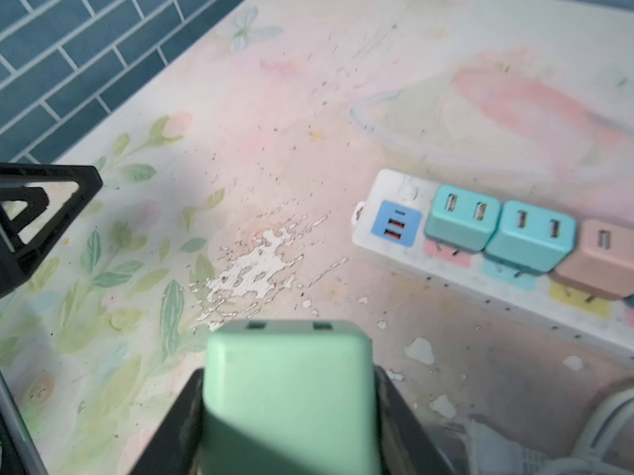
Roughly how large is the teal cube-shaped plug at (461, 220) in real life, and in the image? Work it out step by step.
True size ≈ 4.0 cm
Edge pixels: (453, 245), (472, 192)
Apparent size = √((472 - 453)² + (245 - 192)²) = 56 px
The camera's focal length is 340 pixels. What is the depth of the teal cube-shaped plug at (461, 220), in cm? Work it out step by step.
Depth = focal length × true size / apparent size = 340 × 4.0 / 56 = 24.3 cm
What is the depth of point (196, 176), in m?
0.409
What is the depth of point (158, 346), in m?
0.307
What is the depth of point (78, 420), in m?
0.288
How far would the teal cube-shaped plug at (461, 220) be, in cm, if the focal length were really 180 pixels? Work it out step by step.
Depth = focal length × true size / apparent size = 180 × 4.0 / 56 = 12.9 cm
